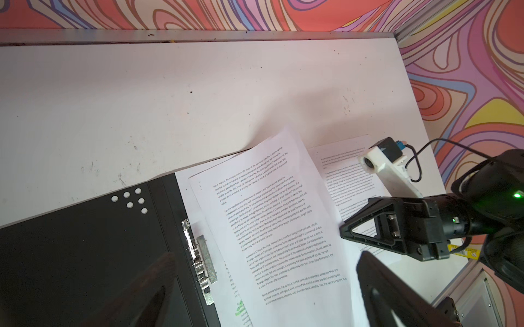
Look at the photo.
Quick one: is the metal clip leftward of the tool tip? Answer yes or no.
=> Yes
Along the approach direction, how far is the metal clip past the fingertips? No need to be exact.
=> 5 inches
